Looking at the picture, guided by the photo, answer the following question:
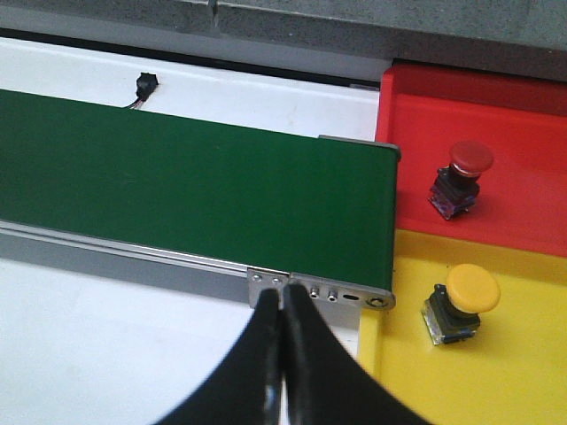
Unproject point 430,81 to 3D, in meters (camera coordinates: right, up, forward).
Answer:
(0.183, 0.148, 0.539)

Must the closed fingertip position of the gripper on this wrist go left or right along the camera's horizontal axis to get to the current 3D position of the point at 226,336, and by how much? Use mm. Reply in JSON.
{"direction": "left", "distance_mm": 49}

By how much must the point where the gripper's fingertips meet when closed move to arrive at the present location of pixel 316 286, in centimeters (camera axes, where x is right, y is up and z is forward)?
(2.4, -3.2, 21.2)

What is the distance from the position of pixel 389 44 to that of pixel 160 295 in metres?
0.370

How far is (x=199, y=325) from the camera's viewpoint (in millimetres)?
376

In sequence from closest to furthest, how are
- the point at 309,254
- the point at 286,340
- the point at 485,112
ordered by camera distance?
1. the point at 286,340
2. the point at 309,254
3. the point at 485,112

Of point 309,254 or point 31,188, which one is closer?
point 309,254

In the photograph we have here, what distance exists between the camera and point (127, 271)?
40.6cm

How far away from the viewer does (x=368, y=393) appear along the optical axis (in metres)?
0.068

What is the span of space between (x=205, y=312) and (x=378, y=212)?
173 mm

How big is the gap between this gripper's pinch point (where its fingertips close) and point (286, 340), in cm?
2.8

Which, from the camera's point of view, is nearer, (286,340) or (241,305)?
(286,340)

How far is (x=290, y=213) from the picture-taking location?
0.364 metres

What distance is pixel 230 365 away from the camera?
77 millimetres

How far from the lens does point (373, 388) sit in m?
0.069

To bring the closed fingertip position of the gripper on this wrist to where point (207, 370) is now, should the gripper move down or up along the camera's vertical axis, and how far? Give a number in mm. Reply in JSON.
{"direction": "down", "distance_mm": 104}

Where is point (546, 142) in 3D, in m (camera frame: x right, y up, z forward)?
(0.309, 0.070, 0.513)

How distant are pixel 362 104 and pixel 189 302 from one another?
0.325m

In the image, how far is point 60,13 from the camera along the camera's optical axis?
56.7 cm

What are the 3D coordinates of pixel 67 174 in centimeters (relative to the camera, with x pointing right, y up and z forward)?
(-18.6, 2.4, 38.3)

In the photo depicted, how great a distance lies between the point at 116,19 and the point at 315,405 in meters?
0.592

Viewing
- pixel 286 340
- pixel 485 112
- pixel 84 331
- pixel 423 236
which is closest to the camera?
pixel 286 340

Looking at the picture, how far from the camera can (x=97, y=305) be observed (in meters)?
0.385

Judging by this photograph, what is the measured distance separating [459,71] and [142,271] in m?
0.425

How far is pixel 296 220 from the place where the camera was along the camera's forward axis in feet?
1.183

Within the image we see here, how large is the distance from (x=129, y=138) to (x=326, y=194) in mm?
192

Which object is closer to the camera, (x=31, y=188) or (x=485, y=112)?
(x=31, y=188)
